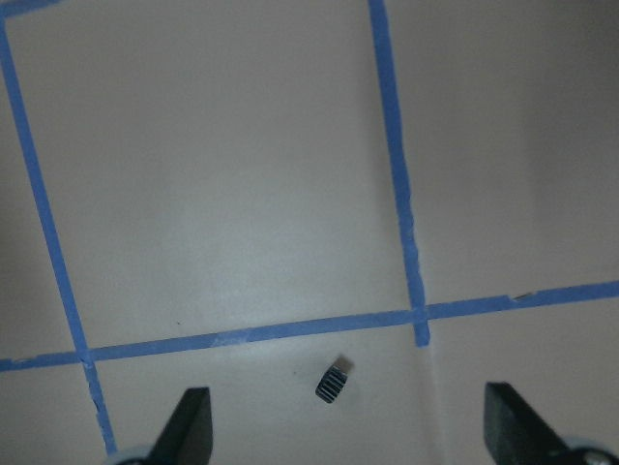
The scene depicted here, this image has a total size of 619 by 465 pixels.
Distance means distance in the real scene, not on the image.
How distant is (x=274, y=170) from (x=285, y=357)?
127mm

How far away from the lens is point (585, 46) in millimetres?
248

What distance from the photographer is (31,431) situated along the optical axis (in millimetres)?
351

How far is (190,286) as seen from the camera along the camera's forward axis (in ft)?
1.012

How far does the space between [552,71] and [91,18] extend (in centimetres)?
28.2

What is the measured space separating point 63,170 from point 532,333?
1.070 feet

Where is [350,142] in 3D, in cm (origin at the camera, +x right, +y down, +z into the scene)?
(2.4, -5.5, 27.6)

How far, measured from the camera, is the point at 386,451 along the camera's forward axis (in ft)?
1.013

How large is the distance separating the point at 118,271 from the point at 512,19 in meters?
0.294

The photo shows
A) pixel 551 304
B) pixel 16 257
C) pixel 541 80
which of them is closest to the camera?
pixel 541 80

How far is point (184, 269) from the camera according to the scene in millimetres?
307

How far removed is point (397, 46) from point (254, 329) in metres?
0.201

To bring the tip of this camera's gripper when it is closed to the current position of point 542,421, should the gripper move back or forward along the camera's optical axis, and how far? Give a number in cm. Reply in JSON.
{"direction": "back", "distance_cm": 4.2}

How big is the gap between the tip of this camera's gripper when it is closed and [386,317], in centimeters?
13.7

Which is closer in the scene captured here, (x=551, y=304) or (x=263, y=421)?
(x=551, y=304)

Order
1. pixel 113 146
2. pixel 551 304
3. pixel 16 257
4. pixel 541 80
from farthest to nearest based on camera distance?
pixel 16 257 > pixel 113 146 > pixel 551 304 > pixel 541 80

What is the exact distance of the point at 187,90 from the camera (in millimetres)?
285

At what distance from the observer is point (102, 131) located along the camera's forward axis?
0.298 m

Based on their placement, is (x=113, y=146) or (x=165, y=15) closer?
(x=165, y=15)

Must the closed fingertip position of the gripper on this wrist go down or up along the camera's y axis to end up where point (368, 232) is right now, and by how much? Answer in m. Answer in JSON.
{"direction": "up", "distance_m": 0.057}

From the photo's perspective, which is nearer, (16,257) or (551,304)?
(551,304)

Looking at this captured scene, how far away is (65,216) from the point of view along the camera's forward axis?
1.027 ft

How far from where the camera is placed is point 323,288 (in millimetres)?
295

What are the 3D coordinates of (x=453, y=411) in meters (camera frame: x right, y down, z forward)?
(0.093, 0.118, 0.297)

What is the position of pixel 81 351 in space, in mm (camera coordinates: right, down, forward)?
(-169, 87, 331)

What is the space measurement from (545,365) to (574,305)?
42 mm

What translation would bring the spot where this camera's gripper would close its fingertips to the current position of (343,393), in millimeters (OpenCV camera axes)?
(10, 52, 146)
